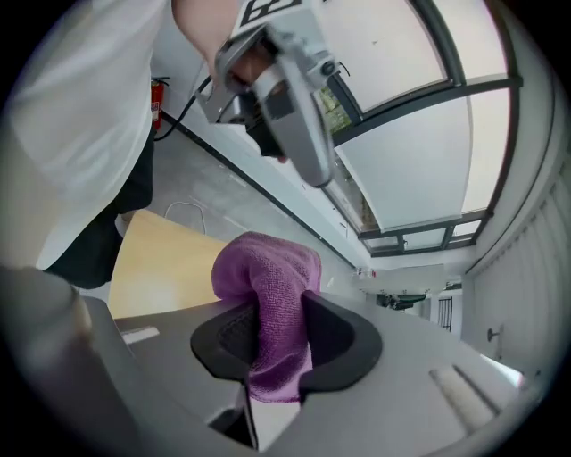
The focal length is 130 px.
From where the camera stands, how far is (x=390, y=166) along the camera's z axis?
102.9 centimetres

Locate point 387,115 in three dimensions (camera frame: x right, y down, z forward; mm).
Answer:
(692, -756, 638)

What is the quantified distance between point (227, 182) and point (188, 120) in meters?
0.627

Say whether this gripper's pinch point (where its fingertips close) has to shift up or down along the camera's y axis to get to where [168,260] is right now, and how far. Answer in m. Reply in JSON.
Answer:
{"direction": "down", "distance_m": 0.030}

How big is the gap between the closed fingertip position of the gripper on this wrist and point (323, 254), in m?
2.004

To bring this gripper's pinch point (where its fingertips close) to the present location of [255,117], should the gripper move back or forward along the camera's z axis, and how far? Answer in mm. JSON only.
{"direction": "forward", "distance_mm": 20}

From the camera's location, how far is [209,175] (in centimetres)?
102.4

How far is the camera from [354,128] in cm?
82.1

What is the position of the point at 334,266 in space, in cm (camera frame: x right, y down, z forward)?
(79.8, 69.7, 216.4)

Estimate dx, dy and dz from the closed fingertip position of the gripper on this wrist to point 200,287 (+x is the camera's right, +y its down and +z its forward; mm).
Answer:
(-216, 107, 186)

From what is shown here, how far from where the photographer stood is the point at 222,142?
915 millimetres

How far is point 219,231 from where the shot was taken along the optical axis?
40.88 inches

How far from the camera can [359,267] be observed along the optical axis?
8.428 ft

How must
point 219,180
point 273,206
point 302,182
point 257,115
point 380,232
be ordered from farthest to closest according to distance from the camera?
point 380,232 > point 273,206 > point 302,182 > point 219,180 > point 257,115

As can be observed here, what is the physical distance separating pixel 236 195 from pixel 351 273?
2662 mm

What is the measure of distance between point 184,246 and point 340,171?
4.853 ft

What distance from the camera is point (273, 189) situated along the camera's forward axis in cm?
128.7

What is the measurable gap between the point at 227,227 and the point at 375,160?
1.458 m

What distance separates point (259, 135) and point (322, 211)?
1364 millimetres

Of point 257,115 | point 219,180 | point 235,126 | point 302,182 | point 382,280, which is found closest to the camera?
point 257,115

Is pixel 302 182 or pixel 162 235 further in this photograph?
pixel 302 182

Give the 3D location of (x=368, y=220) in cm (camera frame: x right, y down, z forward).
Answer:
(127.4, -7.0, 191.1)

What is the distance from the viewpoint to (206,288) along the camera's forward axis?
30.3cm

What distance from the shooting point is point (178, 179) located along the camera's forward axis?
0.850m

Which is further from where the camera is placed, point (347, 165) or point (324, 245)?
point (324, 245)

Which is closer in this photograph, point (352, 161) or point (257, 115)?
point (257, 115)

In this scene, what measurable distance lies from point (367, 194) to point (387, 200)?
0.918ft
